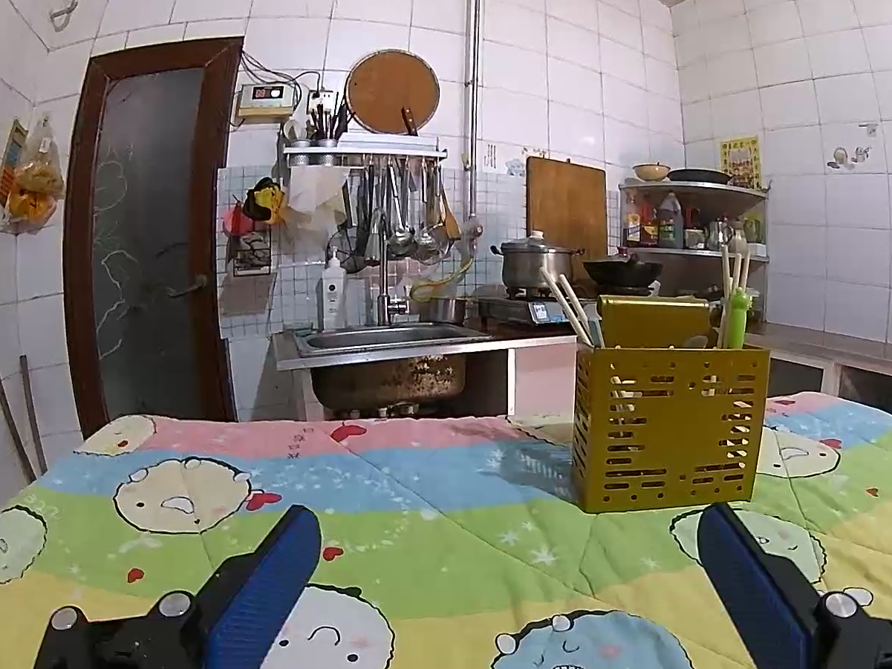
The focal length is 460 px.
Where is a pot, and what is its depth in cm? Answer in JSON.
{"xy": [525, 258], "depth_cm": 147.1}
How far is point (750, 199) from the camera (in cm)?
189.5
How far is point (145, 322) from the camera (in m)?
1.23
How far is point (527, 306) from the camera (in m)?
1.36
